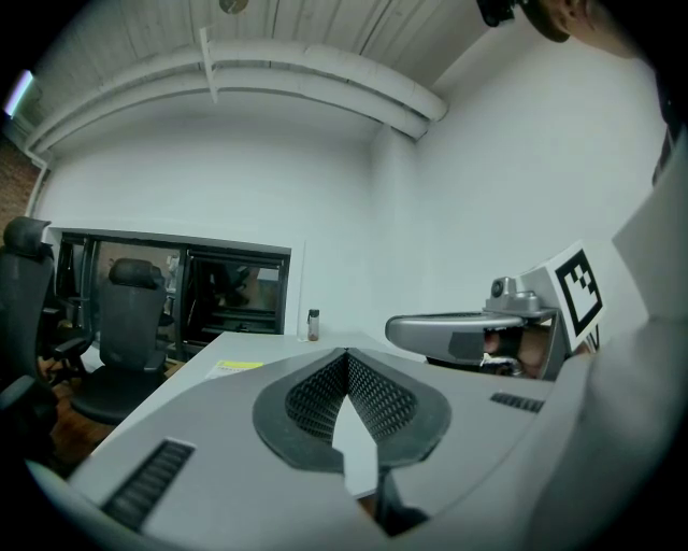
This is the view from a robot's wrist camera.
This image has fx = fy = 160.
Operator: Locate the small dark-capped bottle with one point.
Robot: (x=312, y=324)
